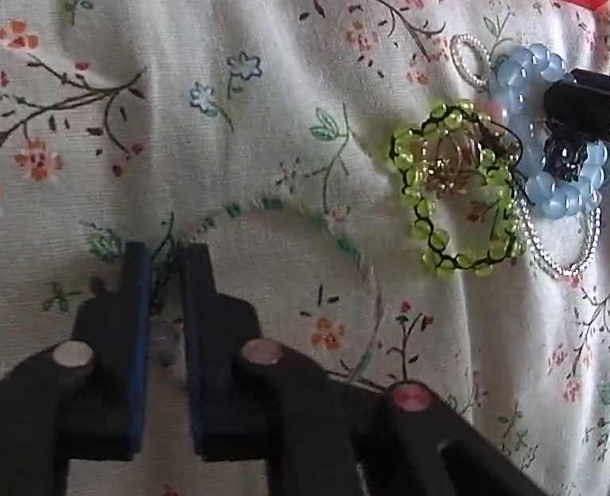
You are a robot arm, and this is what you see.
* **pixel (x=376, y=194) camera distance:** 141 millimetres
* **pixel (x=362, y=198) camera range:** 139 millimetres
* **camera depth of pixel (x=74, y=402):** 70 millimetres
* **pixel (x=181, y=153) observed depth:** 117 millimetres
